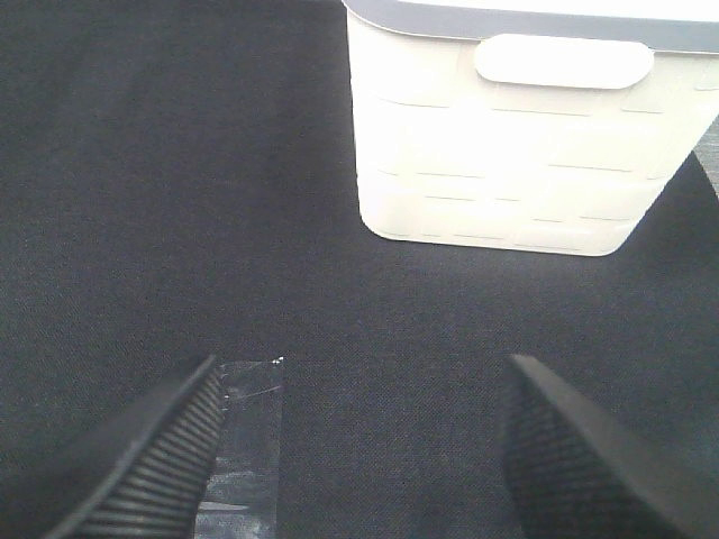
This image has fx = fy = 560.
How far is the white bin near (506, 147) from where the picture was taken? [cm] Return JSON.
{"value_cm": 34.3}
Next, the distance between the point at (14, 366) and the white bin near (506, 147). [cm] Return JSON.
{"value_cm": 35.0}
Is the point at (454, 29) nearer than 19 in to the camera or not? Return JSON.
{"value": true}
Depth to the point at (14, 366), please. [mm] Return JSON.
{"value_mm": 378}
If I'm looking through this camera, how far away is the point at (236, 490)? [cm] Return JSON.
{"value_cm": 33.4}
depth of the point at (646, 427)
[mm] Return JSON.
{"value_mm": 365}
